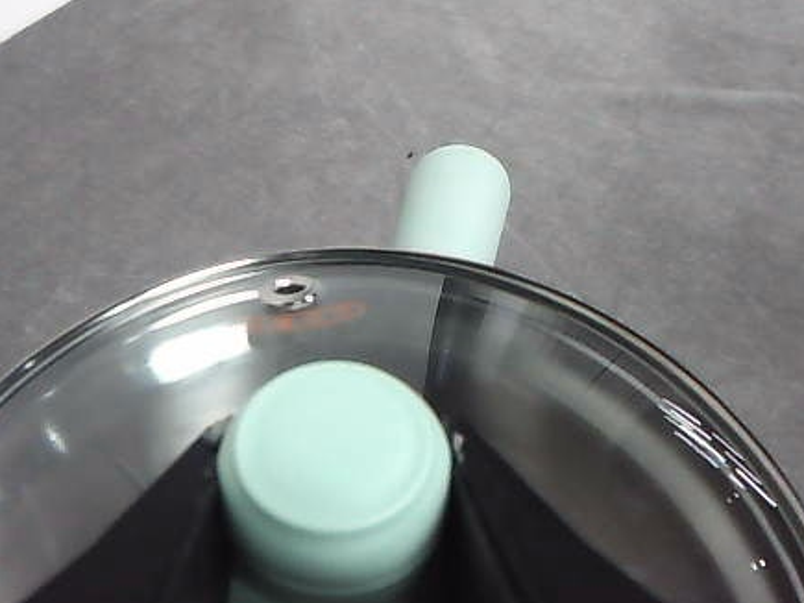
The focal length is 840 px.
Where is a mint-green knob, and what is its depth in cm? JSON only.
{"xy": [335, 454], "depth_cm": 10.8}
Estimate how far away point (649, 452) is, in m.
0.166
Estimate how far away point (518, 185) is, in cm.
43.7
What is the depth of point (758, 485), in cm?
15.0
